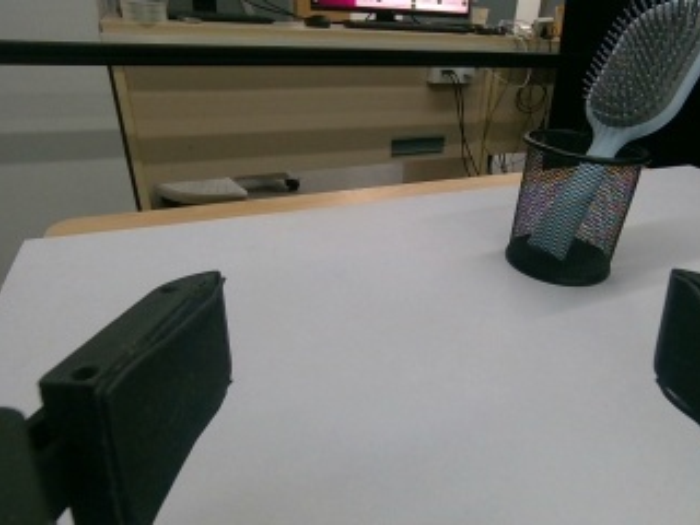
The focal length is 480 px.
What's the depth to the spot at pixel (639,267) (centimetres)? Format: JSON
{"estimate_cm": 36.8}

Between the spot at pixel (257,77) and the spot at pixel (237,460), what's the distance (centimetres)? Format: JSON
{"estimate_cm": 131.3}

Give me the depth of the spot at pixel (480,364). Measure in centimetres. Format: JSON
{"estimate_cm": 26.5}

